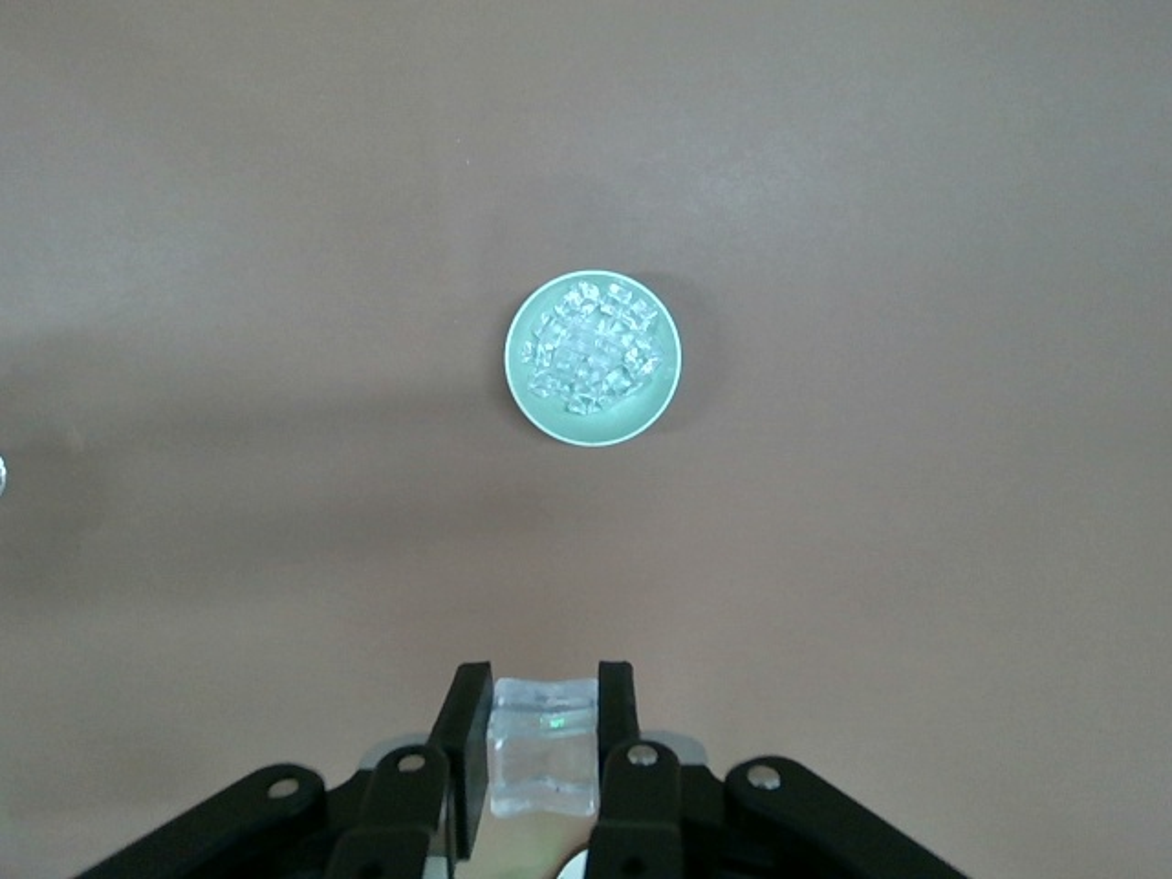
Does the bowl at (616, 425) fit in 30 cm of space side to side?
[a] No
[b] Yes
b

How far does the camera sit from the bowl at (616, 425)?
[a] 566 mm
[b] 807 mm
a

